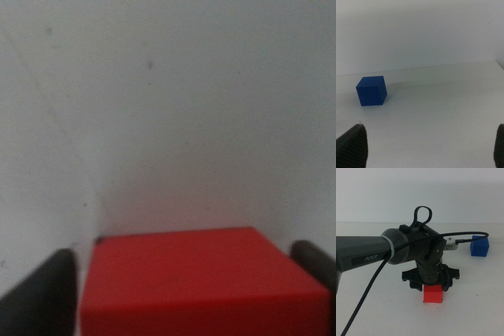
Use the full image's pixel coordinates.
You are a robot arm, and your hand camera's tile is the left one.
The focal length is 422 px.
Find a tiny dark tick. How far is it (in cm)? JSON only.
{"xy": [85, 204], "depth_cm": 13.1}
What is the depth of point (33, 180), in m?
0.128
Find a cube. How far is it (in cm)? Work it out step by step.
Location: (203, 286)
Endpoints: (86, 281), (317, 281)
Apparent size = 317 - 86 = 231 px
Real size ~ 5.4 cm
Distance = focal length * real size / apparent size = 422 * 5.4 / 231 = 9.9 cm
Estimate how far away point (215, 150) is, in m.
0.139
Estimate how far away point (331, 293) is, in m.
0.092
